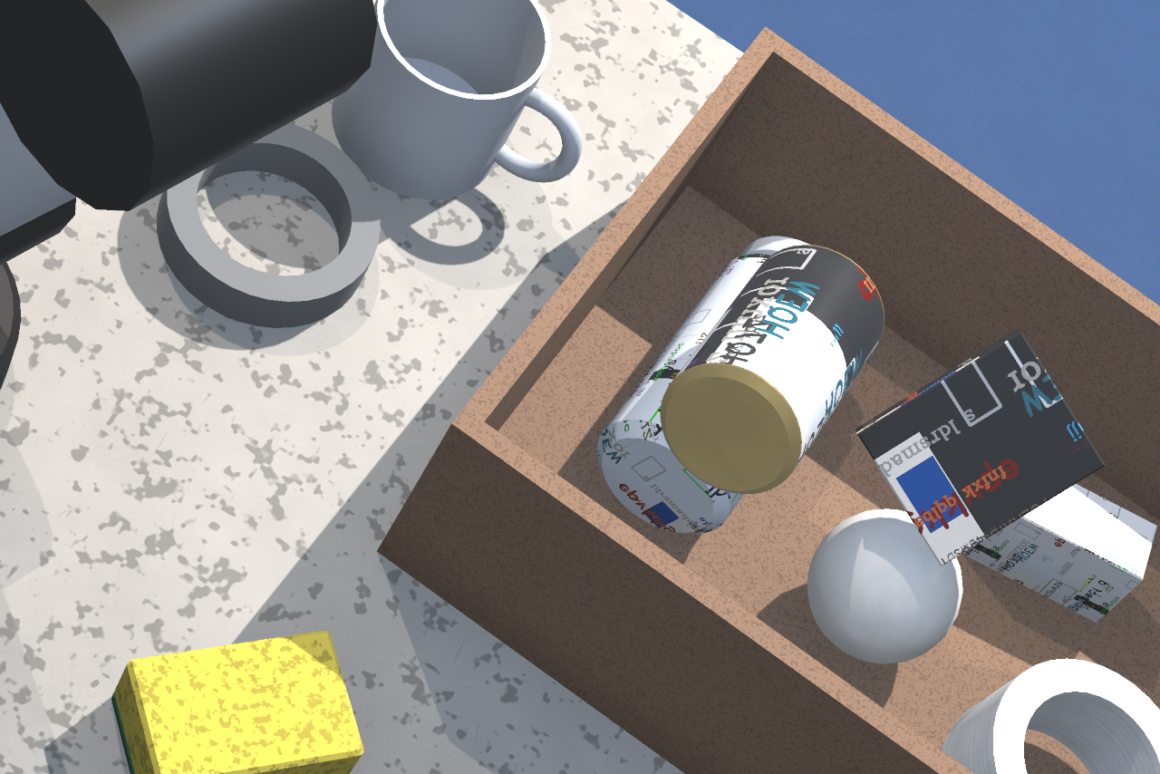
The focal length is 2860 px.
How far into the scene is the box at (980, 447), counting from the camera? I need it in meters. Leave out the unit.
1.30

From the camera, how far is the can at (772, 370)? I need it in meters. Leave out the unit.
1.24

Distance of the mug at (439, 122) from the lens? I need it in meters. Leave out the unit.
1.38

Farther one, the point at (972, 38) or the point at (831, 662)?
point at (972, 38)

Along the viewing direction, how far away is the point at (593, 604)? I need it in meters. Leave out the unit.
1.26

Depth reading at the point at (924, 113)? I need it in meters. Leave out the unit.
2.52

What is the direct line distance between the box at (980, 447) and the mug at (439, 122)? I need it in meters. Leave out the unit.
0.30

Find the distance between the point at (289, 125) and the camera. I need it in meters. Leave out the unit.
1.40

